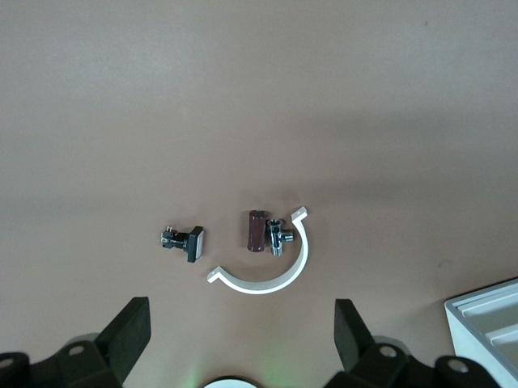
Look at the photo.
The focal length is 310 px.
The lateral offset of the brown cylinder from the gripper fingertips is 0.4 cm right.
The image puts the white strip @ (247, 287) at a depth of 53.1 cm.
Depth-wise, along the approach, the brown cylinder lies in front of the fingers by 31.5 cm.
